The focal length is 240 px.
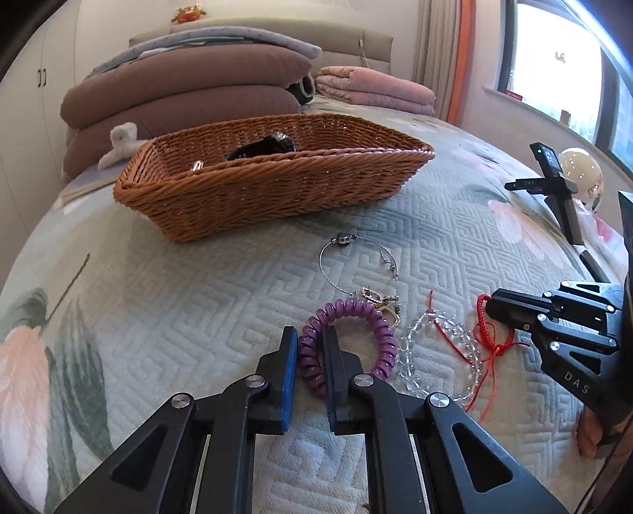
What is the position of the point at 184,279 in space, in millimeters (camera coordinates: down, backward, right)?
(6, -152, -87)

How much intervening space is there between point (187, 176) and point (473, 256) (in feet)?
0.776

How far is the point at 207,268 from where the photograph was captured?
0.527ft

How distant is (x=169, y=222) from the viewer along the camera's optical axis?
148 millimetres

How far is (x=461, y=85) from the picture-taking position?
1.259 metres

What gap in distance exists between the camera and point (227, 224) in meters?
0.181

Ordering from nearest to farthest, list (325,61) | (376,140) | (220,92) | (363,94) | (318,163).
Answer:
(318,163), (376,140), (220,92), (363,94), (325,61)

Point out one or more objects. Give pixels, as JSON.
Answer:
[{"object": "purple coil band", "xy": [348, 340]}]

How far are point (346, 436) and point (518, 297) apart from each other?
0.501ft

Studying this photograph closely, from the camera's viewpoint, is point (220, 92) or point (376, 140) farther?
point (220, 92)

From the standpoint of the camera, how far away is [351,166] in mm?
170

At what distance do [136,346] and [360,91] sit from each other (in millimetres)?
1359

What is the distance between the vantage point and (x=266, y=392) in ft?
0.240

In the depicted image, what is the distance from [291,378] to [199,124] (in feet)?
1.816

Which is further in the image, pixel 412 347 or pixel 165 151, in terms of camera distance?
pixel 165 151

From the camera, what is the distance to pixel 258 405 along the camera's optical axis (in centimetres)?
6.9

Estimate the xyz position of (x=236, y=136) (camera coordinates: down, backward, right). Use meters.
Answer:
(-0.168, -0.262, -0.093)

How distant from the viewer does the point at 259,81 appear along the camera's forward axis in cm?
44.4
